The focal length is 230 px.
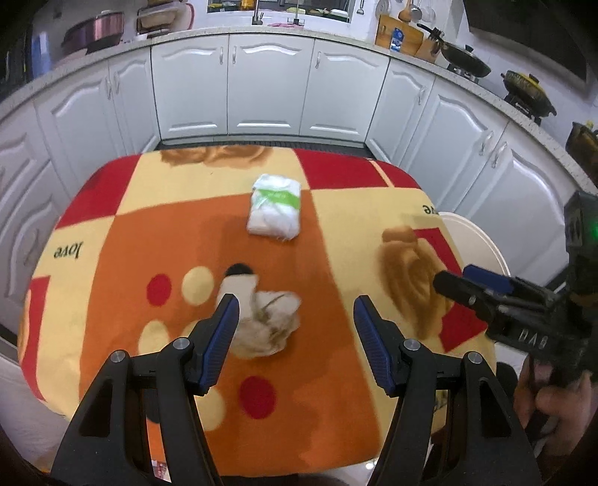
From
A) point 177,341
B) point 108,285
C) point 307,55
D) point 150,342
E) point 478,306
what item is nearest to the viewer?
point 177,341

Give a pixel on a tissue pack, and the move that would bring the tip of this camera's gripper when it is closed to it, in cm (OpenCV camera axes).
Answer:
(275, 211), offset (-2.0, -6.7, 9.4)

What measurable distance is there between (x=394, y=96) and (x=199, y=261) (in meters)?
1.334

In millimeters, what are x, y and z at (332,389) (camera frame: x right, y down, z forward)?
(28, 110, 148)

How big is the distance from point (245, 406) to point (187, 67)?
1.433 m

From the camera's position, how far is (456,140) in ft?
2.207

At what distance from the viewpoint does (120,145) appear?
74.0cm

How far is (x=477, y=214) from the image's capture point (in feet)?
2.054

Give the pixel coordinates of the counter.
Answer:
(141,42)

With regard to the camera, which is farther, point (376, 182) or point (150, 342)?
point (376, 182)

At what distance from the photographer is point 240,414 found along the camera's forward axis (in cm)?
12.7

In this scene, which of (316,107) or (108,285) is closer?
(108,285)

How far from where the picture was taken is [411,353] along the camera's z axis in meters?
0.067

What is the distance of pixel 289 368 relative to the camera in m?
0.156

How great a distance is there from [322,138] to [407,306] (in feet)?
4.658

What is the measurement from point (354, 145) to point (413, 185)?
1266 mm

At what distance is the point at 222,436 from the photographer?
0.371ft

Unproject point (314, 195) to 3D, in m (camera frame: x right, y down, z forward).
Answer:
(0.022, -0.061, 0.282)

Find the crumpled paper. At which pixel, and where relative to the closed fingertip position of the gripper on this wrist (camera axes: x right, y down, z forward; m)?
[267,325], offset (-0.019, 0.020, 0.018)

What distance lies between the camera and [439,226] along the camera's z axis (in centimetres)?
28.7
